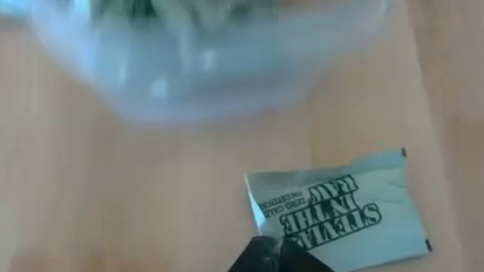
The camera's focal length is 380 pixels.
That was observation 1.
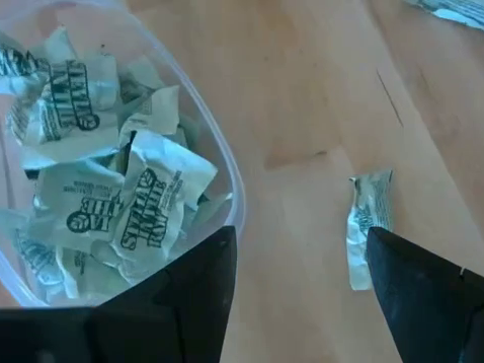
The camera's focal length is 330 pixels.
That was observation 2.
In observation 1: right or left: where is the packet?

Right.

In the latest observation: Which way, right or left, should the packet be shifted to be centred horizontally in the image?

Right.

